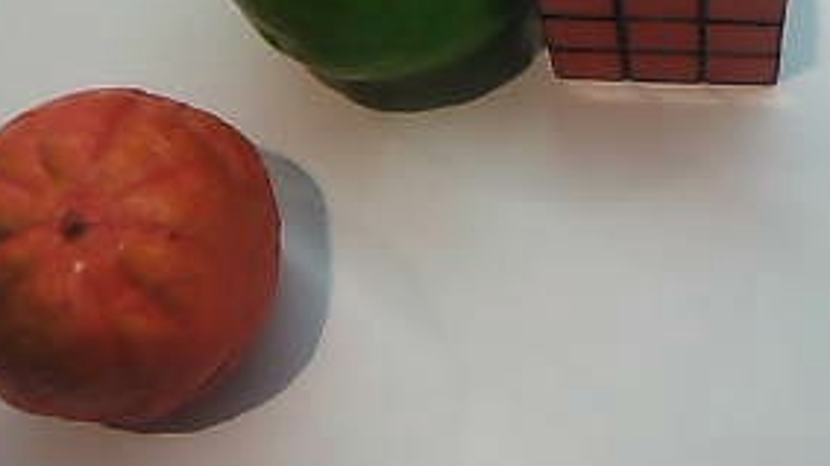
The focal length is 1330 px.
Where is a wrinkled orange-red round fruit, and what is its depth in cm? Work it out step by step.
Pixel: (107, 238)
Edges: (107, 89), (107, 420)
Size in pixels = 420 - 89 = 331 px
Physical size: about 7.0 cm
Depth = focal length * physical size / size in pixels = 1330 * 7.0 / 331 = 28.1 cm
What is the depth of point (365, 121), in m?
0.35
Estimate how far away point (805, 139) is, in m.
0.33
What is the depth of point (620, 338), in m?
0.32
